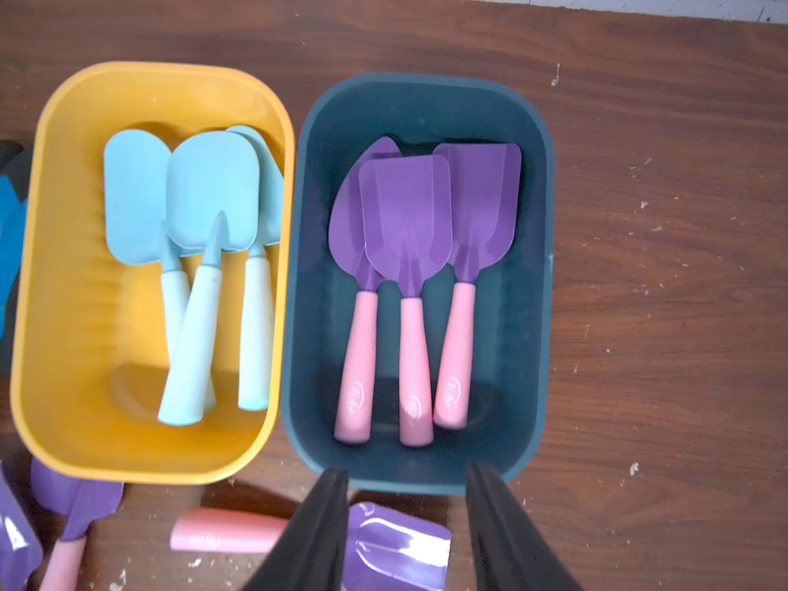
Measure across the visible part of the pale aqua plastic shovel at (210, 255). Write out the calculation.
Real size ≈ 16.9 cm
Edges: (206, 375), (215, 131)
Apparent size = √((215 − 206)² + (375 − 131)²) = 244 px
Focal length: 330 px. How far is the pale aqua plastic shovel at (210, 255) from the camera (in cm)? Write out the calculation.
Distance = focal length × real size ÷ apparent size = 330 × 16.9 ÷ 244 = 22.9 cm
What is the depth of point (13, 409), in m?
0.202
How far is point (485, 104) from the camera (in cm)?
22.7
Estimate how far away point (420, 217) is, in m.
0.259
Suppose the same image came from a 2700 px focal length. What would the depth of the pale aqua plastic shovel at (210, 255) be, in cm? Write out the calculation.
Distance = focal length × real size ÷ apparent size = 2700 × 16.9 ÷ 244 = 187.0 cm
